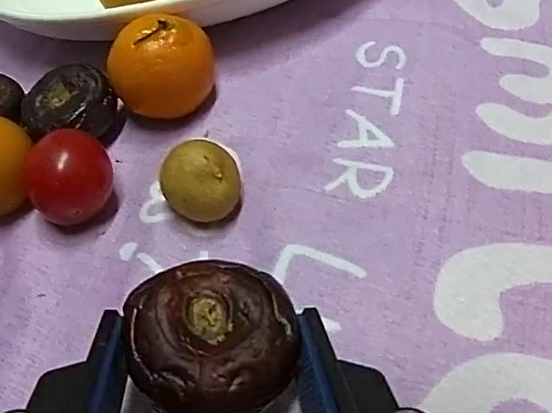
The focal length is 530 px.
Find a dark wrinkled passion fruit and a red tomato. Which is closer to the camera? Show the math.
Dark wrinkled passion fruit: at (76, 97), depth ≈ 19.0 cm
Red tomato: at (66, 171), depth ≈ 16.3 cm
Compare the depths: 16.3 < 19.0
Closer: red tomato
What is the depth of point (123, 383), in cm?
10.8
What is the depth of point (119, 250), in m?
0.17
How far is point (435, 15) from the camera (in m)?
0.21
